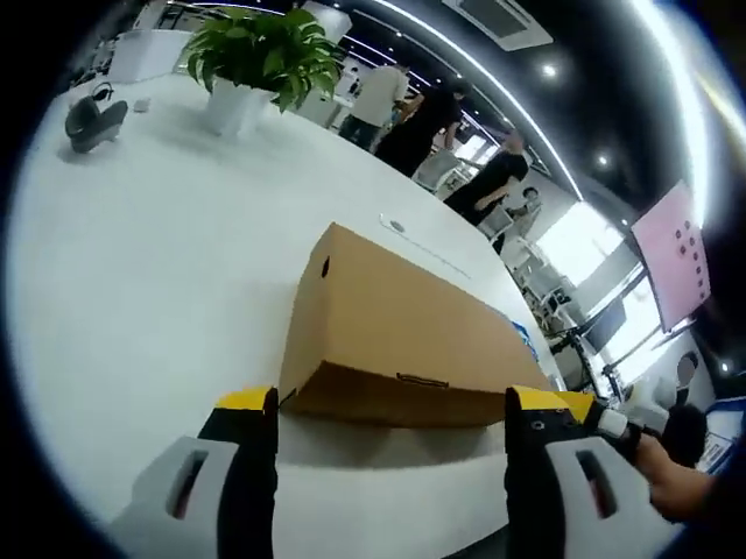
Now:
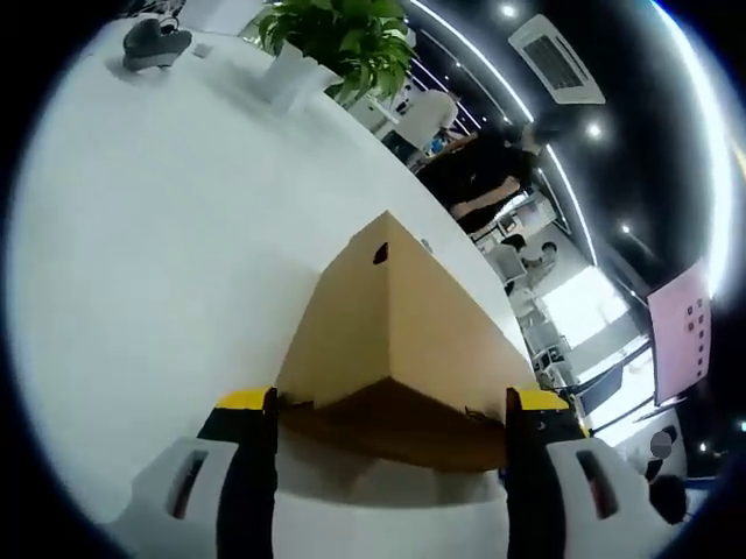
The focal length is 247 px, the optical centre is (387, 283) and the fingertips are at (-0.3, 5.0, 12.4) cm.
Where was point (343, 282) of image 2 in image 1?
[307, 292]
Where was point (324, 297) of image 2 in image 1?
[300, 304]
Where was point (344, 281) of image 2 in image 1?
[307, 291]
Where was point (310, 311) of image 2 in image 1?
[293, 317]
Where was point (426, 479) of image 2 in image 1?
[434, 438]
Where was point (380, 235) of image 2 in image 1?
[328, 249]
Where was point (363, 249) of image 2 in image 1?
[317, 263]
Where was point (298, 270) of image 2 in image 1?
[278, 285]
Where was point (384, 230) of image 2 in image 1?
[331, 243]
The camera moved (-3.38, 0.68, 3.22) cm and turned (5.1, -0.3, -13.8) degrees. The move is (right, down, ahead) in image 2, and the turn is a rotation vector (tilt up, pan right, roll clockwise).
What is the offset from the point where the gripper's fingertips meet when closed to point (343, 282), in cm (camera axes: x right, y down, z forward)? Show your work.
Same point in image 1: (307, 292)
Lens distortion: small
Corrected for the turn = (307, 292) rotated by (-5.1, 0.3, 13.8) degrees = (306, 295)
Disparity in x = 306 - 343 = -37 px
Pixels from centre = 306 - 387 = -81 px
Depth = (focal length * move right - pixels from centre * move ahead) / disparity = (247 * (-3.38) - (-81) * 3.22) / (-37) = (-834.86 - (-260.82)) / (-37) = -574.04 / (-37) = 15.5 cm
Right of the camera = (x - centre x) * depth / focal length = (343 - 387) * 15.5 / 247 = -2.8 cm
Down from the camera = (y - centre y) * depth / focal length = (282 - 283) * 15.5 / 247 = -0.1 cm
Offset = (right, down, depth) - fingertips = (-2.8, -0.1, 15.5) - (-0.3, 5.0, 12.4) = (-2.5, -5.1, 3.1) cm
Would the fingertips close on that exact spot? no
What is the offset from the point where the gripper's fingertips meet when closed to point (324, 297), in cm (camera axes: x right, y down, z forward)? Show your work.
Same point in image 1: (300, 304)
Lens distortion: too large to triangulate
Estimated depth: about 17.0 cm
Right of the camera = (x - centre x) * depth / focal length = (324 - 387) * 17.0 / 247 = -4.3 cm
Down from the camera = (y - centre y) * depth / focal length = (297 - 283) * 17.0 / 247 = 1.0 cm
Offset = (right, down, depth) - fingertips = (-4.3, 1.0, 17.0) - (-0.3, 5.0, 12.4) = (-4.0, -4.0, 4.6) cm
Would the fingertips close on that exact spot? no
